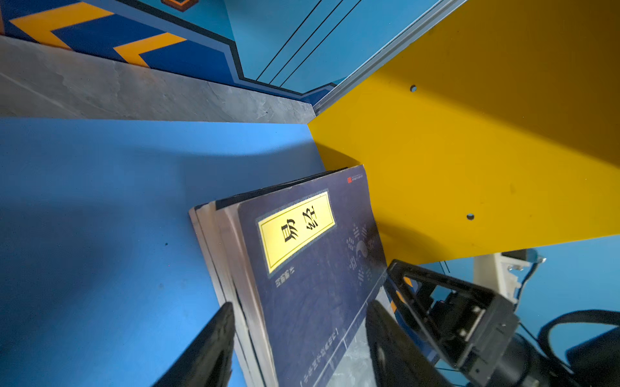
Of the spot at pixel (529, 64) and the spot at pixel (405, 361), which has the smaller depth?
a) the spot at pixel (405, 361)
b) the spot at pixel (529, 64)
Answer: a) the spot at pixel (405, 361)
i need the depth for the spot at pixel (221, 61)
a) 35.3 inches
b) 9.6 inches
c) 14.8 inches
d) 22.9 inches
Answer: c) 14.8 inches
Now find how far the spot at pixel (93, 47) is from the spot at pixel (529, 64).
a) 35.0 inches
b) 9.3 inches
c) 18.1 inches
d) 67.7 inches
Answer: c) 18.1 inches
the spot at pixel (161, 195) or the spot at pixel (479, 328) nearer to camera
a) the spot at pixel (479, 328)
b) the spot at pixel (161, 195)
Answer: b) the spot at pixel (161, 195)
